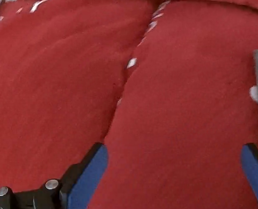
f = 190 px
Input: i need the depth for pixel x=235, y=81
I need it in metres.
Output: ~0.173 metres
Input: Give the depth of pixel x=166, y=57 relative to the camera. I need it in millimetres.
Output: ~211 millimetres
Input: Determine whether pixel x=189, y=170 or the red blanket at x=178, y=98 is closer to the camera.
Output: pixel x=189, y=170
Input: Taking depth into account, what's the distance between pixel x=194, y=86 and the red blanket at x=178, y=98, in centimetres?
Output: ~2.0 centimetres
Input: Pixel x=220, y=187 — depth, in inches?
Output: ~5.7 inches
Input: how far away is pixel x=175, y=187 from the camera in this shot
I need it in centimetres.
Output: ~15.9 centimetres
